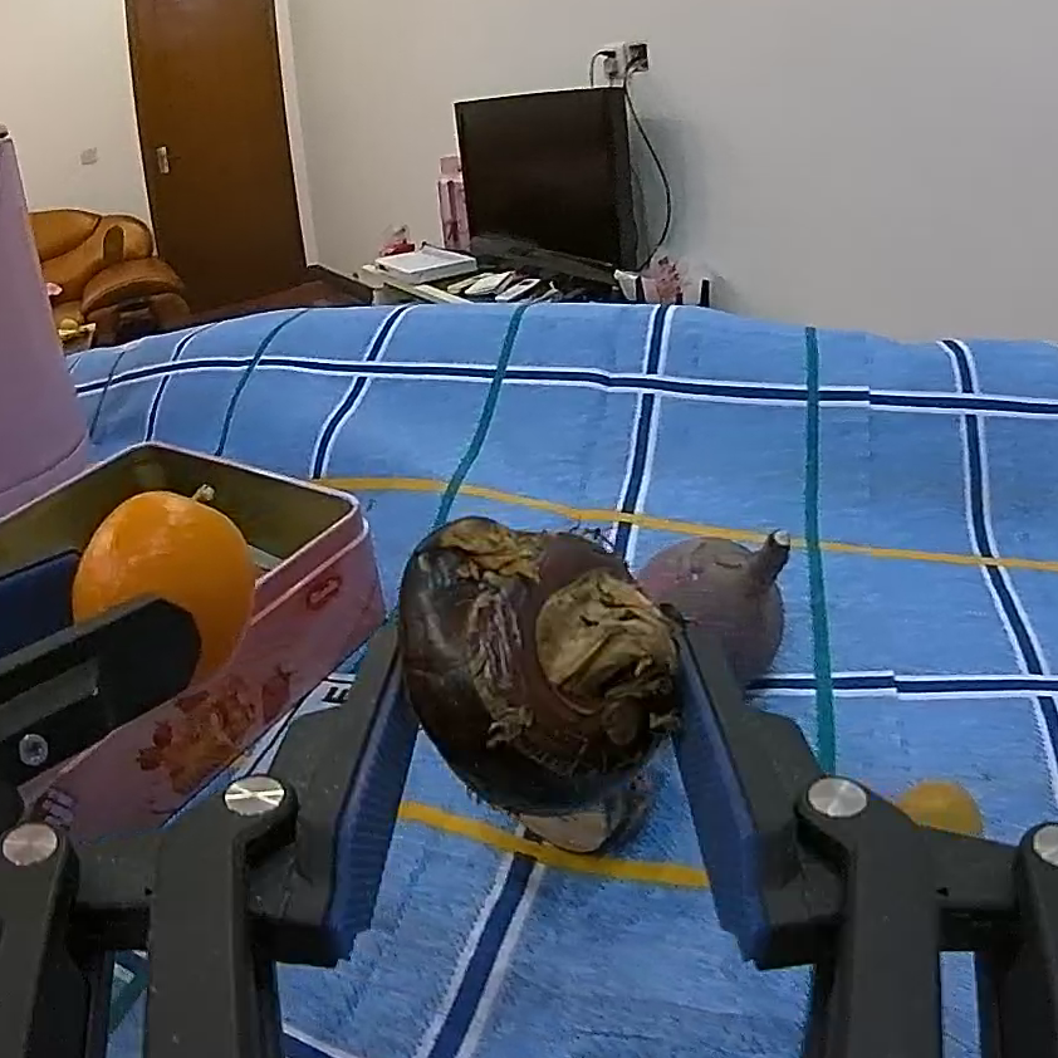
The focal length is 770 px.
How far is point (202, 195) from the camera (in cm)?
391.4
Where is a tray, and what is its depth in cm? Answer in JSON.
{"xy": [316, 607], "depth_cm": 24.6}
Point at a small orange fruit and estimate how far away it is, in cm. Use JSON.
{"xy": [169, 545], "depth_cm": 12.8}
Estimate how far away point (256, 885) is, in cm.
6.7
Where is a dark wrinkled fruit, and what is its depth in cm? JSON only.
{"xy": [539, 664], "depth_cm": 9.6}
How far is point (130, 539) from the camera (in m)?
0.127
